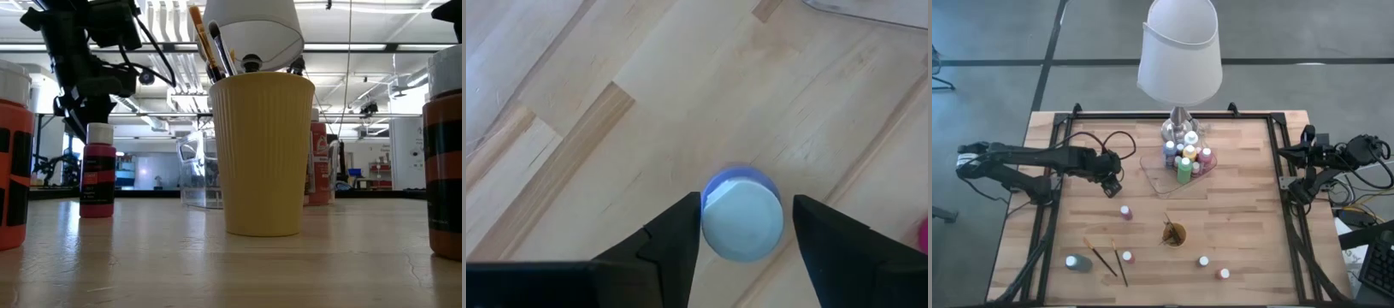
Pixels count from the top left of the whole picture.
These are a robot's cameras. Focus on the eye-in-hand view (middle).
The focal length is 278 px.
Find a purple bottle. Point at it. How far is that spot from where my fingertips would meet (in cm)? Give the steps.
Where the fingertips would meet: pixel (748, 205), depth ~ 11.0 cm
Purple bottle: pixel (740, 213), depth ~ 9.0 cm
Forward = object depth - fingertip depth = 9.0 - 11.0 = -2.0 cm
Right of the fingertips ~ -0.4 cm
Down from the fingertips ~ -0.1 cm
Distance = sqrt(forward**2 + right**2 + down**2) = sqrt((-2.0)**2 + (-0.4)**2 + (-0.1)**2) = 2.0 cm
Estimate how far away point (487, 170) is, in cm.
19.2
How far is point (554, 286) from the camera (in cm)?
3.5
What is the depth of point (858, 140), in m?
0.186
